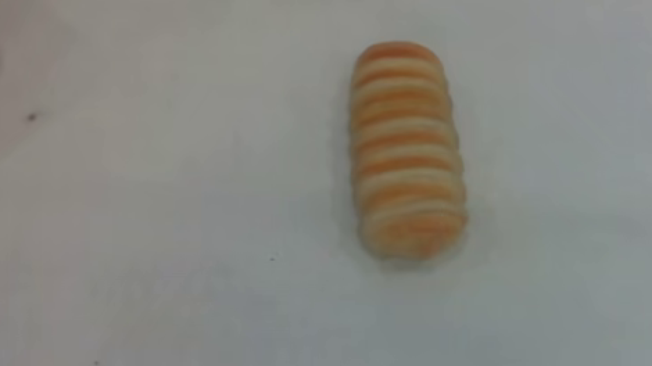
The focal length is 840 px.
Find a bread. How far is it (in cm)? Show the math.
Pixel: (407, 147)
Edge pixels: (349, 157), (460, 145)
Span in the image = sqrt((460 - 349)^2 + (157 - 145)^2) = 112 px
Real span ≈ 6.3 cm
Depth = focal length * real span / span in the image = 840 * 6.3 / 112 = 47.2 cm
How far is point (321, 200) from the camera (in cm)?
49.1
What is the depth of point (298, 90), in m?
0.532
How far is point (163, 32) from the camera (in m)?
0.547
